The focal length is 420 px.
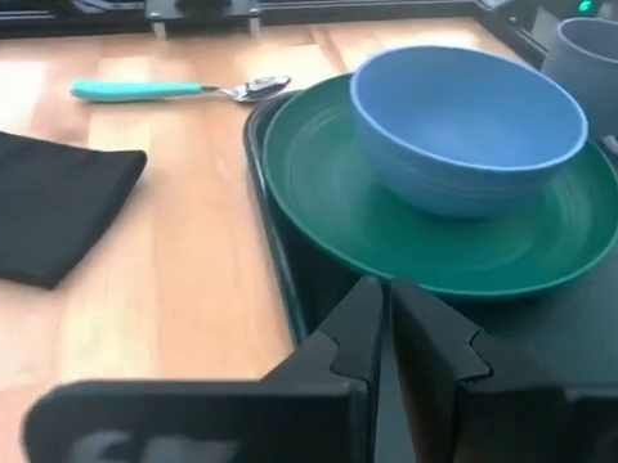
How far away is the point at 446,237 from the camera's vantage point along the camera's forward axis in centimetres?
28.1

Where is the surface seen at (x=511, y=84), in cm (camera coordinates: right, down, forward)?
(15.0, -10.9, 29.4)

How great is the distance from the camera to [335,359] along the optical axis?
6.4 centimetres

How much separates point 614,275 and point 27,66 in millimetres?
549

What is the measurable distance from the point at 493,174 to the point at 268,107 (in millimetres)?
214

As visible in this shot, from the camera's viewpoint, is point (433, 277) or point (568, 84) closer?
point (433, 277)

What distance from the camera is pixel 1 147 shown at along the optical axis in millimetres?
337

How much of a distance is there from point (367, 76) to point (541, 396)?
0.272 m

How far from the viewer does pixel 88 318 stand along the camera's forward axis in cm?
24.6

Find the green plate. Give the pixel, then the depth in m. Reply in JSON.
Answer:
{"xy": [455, 238], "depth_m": 0.280}

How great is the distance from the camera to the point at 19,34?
476 millimetres

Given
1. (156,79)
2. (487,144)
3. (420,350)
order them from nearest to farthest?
(420,350) → (487,144) → (156,79)

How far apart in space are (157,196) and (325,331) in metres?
0.269

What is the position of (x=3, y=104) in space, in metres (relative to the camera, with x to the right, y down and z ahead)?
(-0.266, -0.111, 0.390)

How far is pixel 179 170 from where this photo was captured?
33.4cm

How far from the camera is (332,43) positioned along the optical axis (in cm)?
49.8

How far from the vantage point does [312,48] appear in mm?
488

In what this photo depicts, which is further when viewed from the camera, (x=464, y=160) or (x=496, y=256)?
(x=464, y=160)
